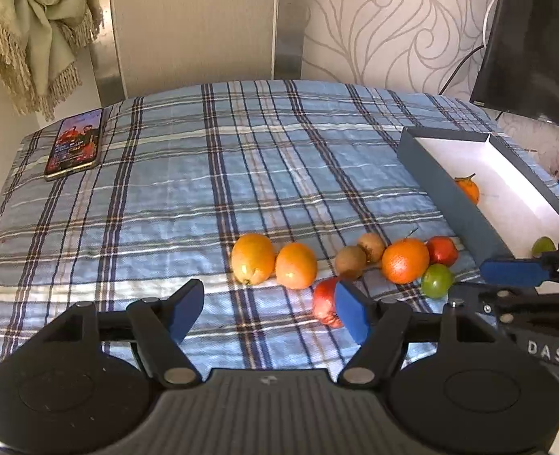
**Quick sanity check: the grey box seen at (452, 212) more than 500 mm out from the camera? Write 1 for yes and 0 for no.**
0

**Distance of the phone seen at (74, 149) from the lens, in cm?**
31.7 cm

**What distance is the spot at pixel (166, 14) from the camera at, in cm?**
38.9 cm

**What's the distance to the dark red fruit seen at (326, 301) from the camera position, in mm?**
183 mm

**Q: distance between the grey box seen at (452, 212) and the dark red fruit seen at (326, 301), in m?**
0.172 m

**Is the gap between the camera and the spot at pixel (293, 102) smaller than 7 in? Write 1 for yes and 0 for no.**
0

